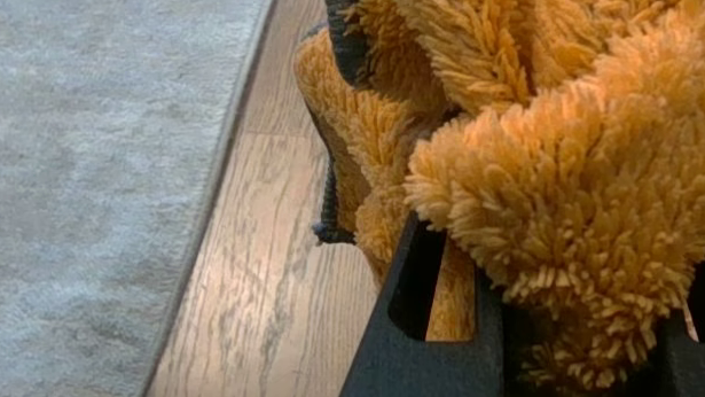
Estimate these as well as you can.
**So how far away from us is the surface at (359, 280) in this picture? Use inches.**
31.3 in

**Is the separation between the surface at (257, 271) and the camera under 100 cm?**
yes

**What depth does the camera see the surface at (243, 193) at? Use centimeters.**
85.6 cm

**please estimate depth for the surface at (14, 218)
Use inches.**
33.9 in

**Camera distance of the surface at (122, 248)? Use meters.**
0.832 m

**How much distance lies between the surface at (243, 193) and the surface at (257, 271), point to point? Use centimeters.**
9.7 cm

